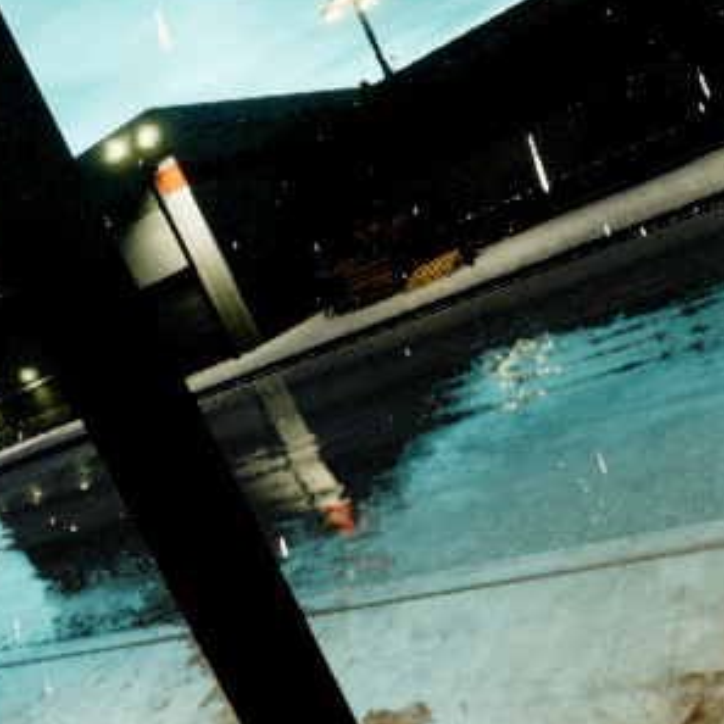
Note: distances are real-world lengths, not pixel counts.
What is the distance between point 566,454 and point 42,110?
7508 millimetres

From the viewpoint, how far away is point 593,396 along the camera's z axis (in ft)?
32.2

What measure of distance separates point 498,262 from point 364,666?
66.4ft

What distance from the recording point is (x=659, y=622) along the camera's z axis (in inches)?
186

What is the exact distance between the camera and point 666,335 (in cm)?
1078

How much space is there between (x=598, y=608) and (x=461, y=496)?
359cm

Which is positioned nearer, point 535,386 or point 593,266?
point 535,386

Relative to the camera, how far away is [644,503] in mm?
6702

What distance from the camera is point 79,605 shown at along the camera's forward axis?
11347 millimetres

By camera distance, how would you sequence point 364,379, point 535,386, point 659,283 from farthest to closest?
1. point 364,379
2. point 659,283
3. point 535,386

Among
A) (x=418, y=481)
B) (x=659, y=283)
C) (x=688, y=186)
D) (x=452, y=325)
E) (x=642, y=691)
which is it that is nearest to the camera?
(x=642, y=691)

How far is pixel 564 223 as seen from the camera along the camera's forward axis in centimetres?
2714

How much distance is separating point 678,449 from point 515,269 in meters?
14.5

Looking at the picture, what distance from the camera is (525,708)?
4.59 m

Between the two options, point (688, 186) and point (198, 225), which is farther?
point (198, 225)

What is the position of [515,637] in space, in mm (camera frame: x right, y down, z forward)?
(1033, 1820, 5281)

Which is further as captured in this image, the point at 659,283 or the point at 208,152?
the point at 208,152

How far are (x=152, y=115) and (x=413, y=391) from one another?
75.0 feet

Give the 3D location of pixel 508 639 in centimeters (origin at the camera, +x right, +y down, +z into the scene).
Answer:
(99, 184, 530)

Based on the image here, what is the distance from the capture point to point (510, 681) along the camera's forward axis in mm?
4882

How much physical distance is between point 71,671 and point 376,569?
11.0 feet

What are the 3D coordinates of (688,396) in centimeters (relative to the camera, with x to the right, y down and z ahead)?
(358, 35, 842)

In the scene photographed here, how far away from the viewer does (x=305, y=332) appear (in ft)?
101
